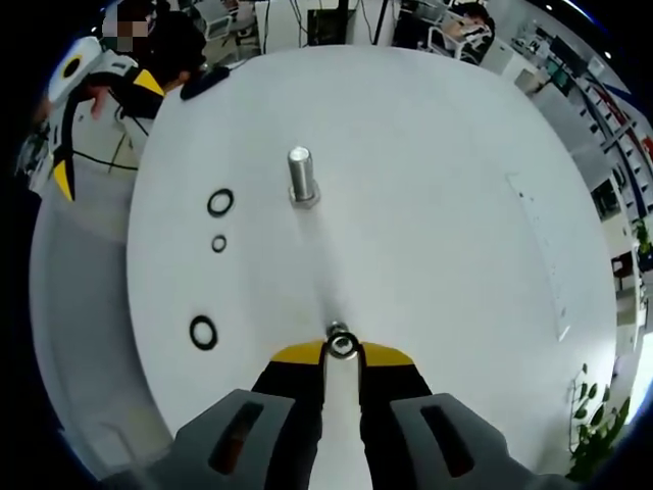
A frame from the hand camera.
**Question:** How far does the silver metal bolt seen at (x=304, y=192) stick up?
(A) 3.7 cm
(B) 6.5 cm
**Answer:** (B) 6.5 cm

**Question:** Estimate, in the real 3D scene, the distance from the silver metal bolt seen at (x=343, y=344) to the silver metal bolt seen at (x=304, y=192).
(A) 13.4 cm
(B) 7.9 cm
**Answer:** (A) 13.4 cm

